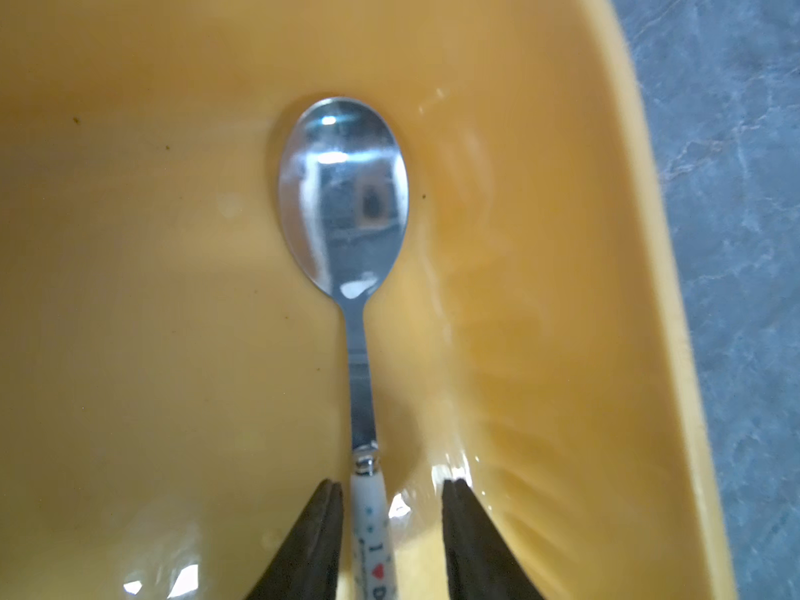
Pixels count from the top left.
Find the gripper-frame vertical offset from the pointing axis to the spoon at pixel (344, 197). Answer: 2.8 in up
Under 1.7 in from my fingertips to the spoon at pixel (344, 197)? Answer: nope
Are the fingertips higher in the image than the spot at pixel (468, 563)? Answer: yep
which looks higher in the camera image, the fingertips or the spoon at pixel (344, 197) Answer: the spoon at pixel (344, 197)
